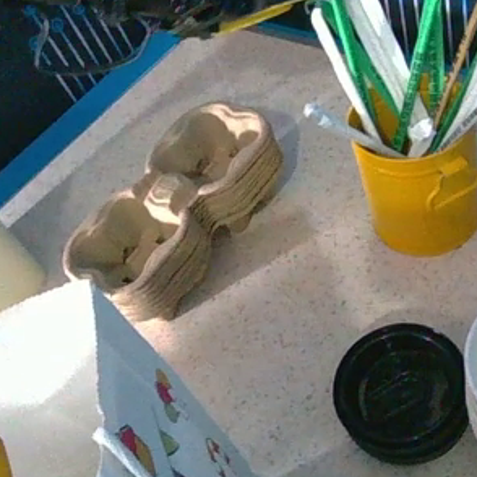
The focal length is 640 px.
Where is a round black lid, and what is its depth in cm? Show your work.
Position in the image: (399, 404)
Opposite edges: (394, 325), (404, 463)
Span in the image = √((404 − 394)² + (463 − 325)²) = 138 px
Physical span ≈ 9.1 cm
Depth = focal length × physical span ÷ span in the image = 640 × 9.1 ÷ 138 = 42.2 cm
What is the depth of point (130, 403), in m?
0.231
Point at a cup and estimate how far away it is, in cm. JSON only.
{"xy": [425, 200], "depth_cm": 46.6}
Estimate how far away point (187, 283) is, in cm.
52.8
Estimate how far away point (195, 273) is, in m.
0.533
